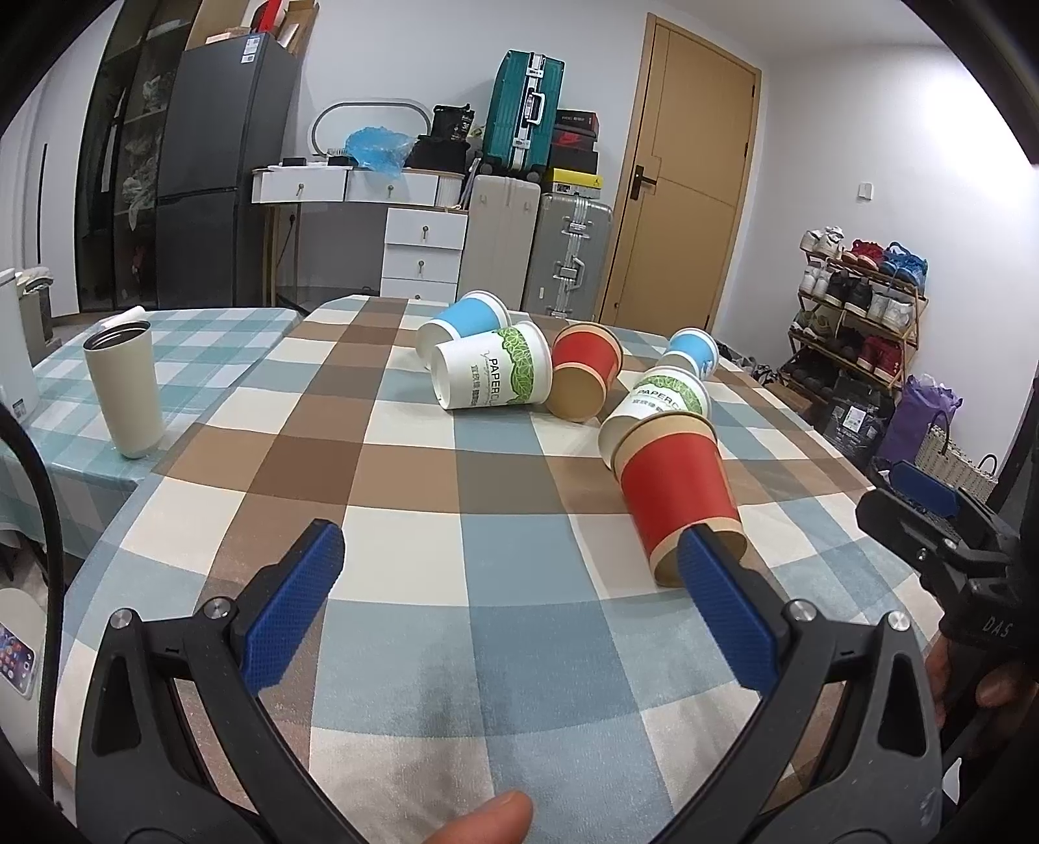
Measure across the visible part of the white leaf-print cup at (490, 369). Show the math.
Real span ~ 6.8 cm
Edge pixels: (488, 331), (493, 406)
Span in the image = sqrt((493 - 488)**2 + (406 - 331)**2) = 75 px
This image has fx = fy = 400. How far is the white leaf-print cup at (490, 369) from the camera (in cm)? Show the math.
Depth = focal length * real span / span in the image = 400 * 6.8 / 75 = 36.3 cm
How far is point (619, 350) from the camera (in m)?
0.43
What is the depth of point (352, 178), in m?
1.51
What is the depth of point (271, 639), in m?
0.06
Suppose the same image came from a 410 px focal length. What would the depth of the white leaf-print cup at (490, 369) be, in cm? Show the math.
Depth = focal length * real span / span in the image = 410 * 6.8 / 75 = 37.2 cm
